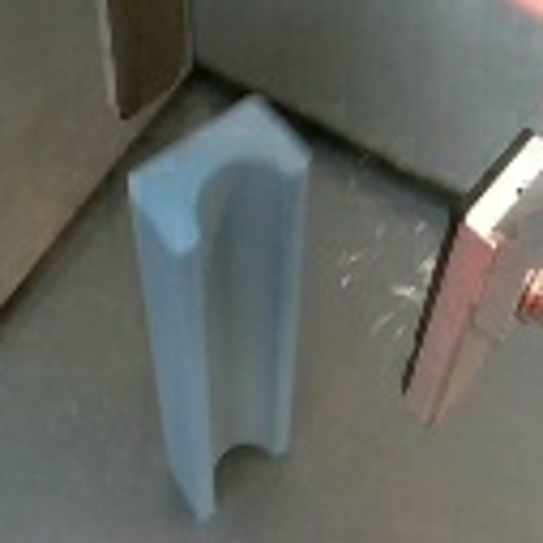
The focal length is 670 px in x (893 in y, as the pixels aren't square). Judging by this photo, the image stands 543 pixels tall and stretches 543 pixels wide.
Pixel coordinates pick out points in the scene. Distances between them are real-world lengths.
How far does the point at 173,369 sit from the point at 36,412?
0.292 feet

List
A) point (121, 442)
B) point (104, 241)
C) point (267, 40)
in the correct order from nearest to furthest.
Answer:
1. point (121, 442)
2. point (104, 241)
3. point (267, 40)

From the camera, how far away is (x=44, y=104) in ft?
0.904

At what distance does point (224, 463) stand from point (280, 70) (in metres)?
0.149

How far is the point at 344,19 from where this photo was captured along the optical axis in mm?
307

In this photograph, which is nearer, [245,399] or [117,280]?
[245,399]

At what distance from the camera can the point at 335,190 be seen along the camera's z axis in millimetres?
302

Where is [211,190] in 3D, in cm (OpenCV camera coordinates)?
(-1.4, -1.4, 16.0)

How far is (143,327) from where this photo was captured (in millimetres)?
262

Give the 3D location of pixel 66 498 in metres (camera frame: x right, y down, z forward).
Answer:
(-0.071, 0.059, 0.223)

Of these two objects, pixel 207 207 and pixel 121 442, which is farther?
pixel 121 442

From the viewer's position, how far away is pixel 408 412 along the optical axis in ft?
0.804

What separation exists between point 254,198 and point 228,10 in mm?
179

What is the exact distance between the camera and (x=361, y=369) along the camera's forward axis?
254 millimetres

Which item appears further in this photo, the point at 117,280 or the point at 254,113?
the point at 117,280

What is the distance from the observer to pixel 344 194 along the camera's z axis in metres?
0.301

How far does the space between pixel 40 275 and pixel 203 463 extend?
11.2 cm

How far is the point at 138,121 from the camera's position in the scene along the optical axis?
0.306 m

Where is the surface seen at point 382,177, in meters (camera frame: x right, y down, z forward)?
(0.049, -0.031, 0.307)

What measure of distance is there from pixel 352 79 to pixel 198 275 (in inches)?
6.85

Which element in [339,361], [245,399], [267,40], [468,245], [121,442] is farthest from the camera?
[267,40]

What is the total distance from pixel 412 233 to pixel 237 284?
12.7cm

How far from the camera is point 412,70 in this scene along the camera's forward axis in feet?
0.971
